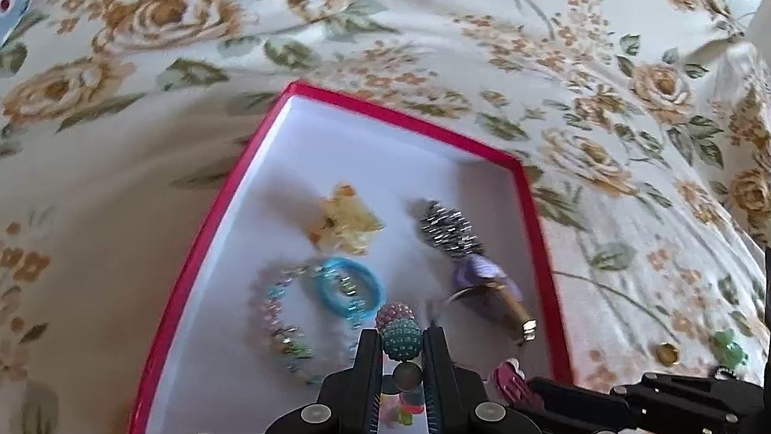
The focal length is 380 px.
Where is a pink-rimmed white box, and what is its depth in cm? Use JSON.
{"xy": [247, 216], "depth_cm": 22.1}
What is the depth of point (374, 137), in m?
0.31
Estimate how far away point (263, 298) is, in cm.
19.3
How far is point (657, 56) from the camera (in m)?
0.58
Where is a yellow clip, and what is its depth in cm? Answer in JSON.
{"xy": [343, 222], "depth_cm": 21.8}
